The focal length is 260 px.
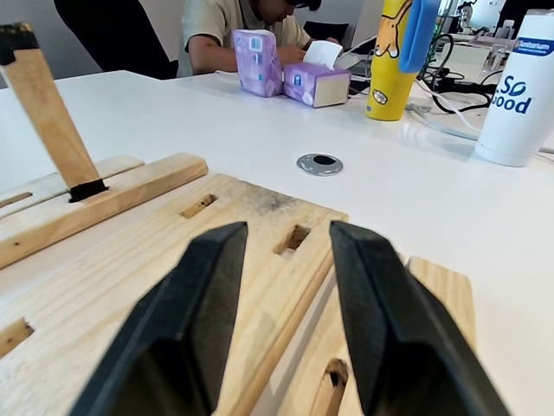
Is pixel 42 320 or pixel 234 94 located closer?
pixel 42 320

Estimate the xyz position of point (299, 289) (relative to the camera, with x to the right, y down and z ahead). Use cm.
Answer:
(1.0, 3.8, 14.7)

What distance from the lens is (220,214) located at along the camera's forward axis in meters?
0.202

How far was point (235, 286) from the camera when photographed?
8.6cm

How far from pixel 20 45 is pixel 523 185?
1.547 feet

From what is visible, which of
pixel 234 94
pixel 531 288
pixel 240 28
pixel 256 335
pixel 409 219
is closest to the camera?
pixel 256 335

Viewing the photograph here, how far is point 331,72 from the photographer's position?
51.8cm

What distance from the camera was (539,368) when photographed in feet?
0.465

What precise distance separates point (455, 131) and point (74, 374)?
53.9cm

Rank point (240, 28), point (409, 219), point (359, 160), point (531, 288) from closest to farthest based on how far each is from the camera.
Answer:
point (531, 288) < point (409, 219) < point (359, 160) < point (240, 28)

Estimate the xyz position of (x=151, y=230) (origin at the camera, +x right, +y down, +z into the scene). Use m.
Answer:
(-0.092, 0.007, 0.185)

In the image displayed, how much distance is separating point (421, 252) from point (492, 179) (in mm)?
187

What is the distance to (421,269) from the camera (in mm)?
172

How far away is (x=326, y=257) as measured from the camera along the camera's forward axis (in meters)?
0.169

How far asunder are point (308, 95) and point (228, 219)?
43.8cm

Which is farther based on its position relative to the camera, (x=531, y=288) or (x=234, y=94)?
(x=234, y=94)

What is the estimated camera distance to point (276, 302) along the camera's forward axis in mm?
141

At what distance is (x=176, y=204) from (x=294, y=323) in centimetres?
13.5

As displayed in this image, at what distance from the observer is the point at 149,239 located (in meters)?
0.178

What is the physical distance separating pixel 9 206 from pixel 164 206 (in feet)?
0.425

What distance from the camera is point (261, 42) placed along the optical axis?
0.534 m

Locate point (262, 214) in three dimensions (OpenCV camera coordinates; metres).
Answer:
(-0.014, -0.005, 0.204)

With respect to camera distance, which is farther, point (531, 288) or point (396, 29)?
point (396, 29)
